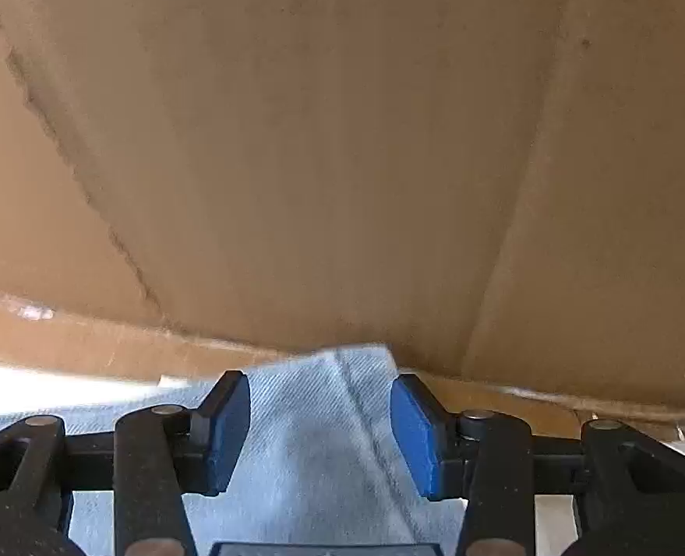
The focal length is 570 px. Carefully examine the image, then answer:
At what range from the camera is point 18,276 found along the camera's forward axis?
0.20 metres

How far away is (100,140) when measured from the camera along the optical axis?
0.411 feet

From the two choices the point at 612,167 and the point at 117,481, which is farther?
the point at 612,167

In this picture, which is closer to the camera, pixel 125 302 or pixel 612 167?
pixel 612 167

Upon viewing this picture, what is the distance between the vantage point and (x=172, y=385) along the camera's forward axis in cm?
19.6

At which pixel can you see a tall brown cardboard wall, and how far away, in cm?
[337, 33], 8.7 cm

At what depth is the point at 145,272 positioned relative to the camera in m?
0.17

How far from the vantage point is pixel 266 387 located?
0.16 m

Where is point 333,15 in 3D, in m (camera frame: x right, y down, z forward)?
(-0.001, -0.041, 0.084)

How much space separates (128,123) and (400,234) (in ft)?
0.21

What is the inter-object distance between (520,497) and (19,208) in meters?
0.17

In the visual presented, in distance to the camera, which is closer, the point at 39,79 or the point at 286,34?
the point at 286,34

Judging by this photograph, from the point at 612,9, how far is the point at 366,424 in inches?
4.73

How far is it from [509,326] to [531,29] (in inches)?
3.54

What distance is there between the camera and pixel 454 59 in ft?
0.28

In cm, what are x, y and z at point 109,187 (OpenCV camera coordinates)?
(-6.0, -2.3, 14.0)

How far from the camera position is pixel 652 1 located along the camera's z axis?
70mm

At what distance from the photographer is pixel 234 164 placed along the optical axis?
0.12 m
